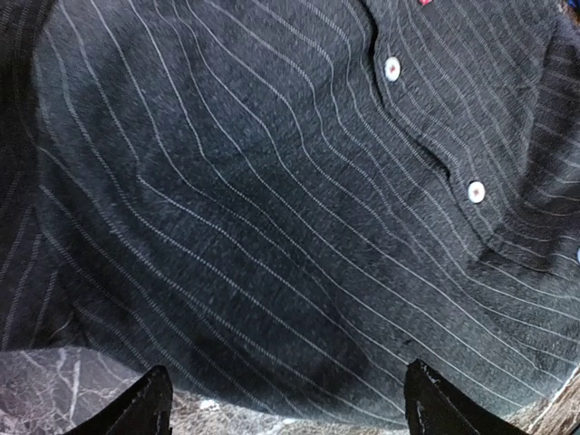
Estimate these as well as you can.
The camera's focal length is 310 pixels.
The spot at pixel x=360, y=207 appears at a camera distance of 14.4 centimeters.
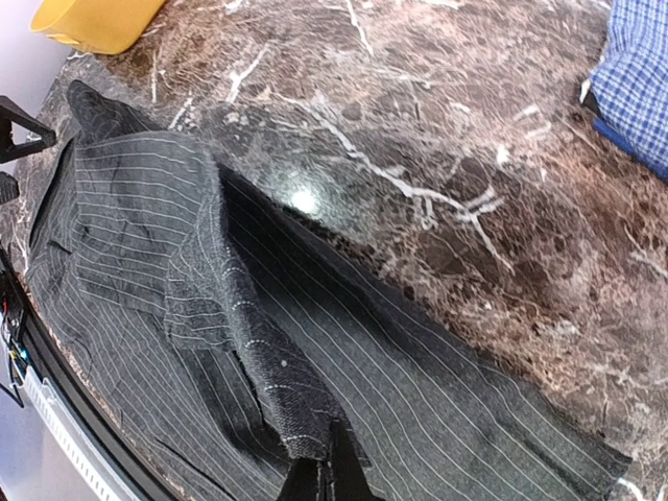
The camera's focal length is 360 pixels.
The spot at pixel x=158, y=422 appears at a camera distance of 26.5 centimeters.
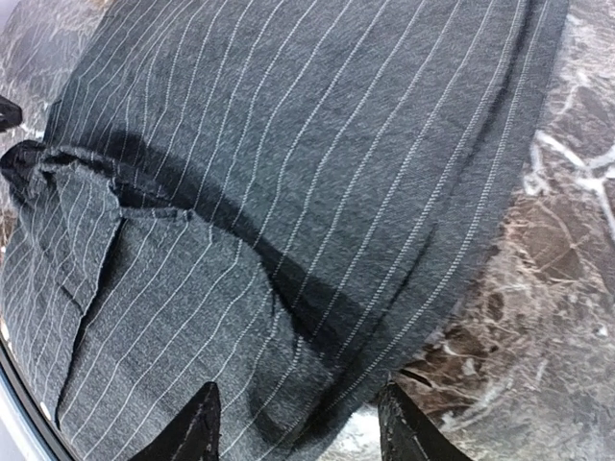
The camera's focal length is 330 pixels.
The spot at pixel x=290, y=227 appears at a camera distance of 11.9 centimeters.
